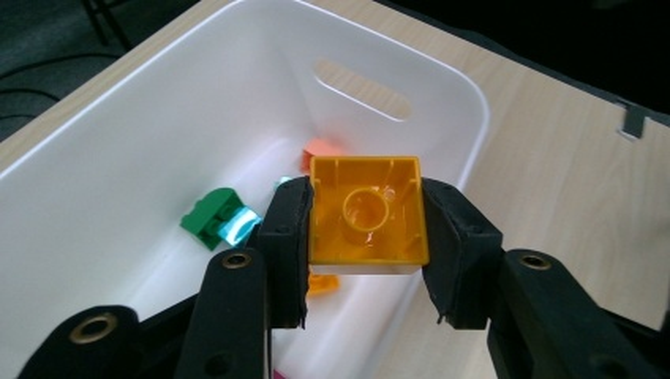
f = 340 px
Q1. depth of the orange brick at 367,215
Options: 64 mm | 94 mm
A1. 94 mm

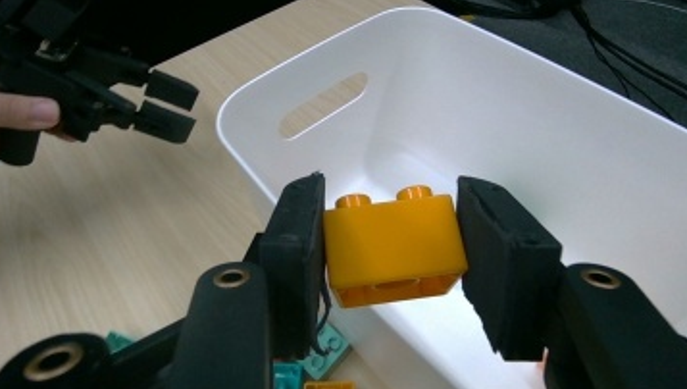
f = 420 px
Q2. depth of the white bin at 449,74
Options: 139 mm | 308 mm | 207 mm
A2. 308 mm

